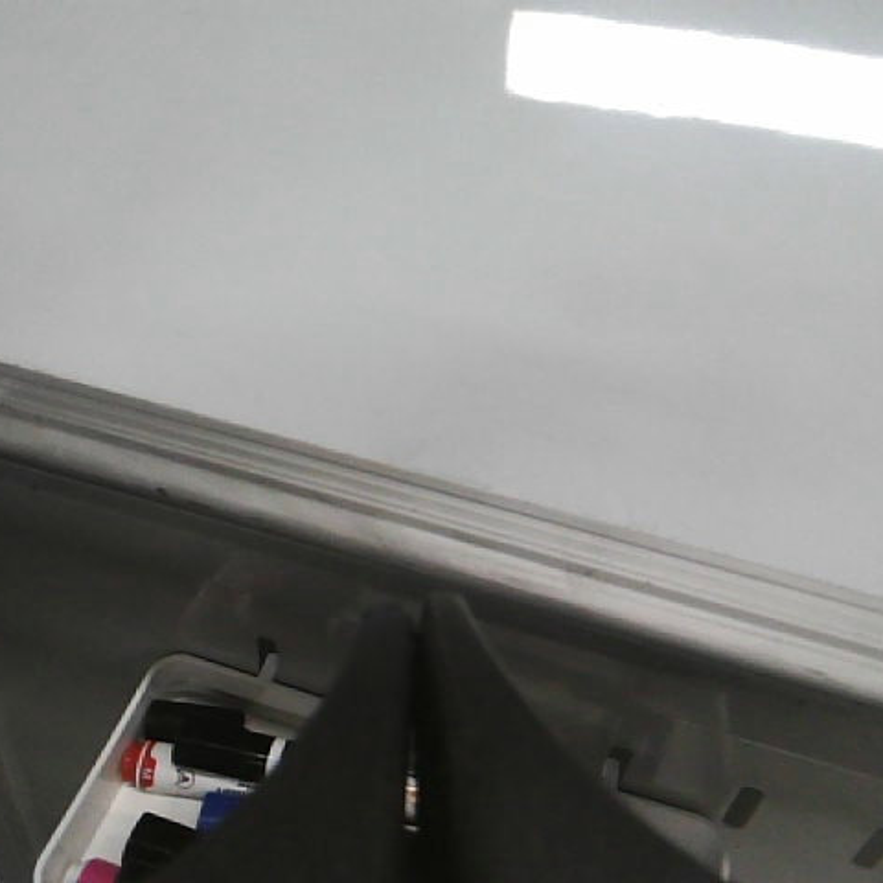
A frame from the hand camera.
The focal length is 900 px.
Camera view: the marker at (148, 762) left or right of the gripper?
=> left
wrist cam: the marker at (148, 762) above or below the jaws' center line, how far
(Unit: cm)
=> 13.7 centimetres down
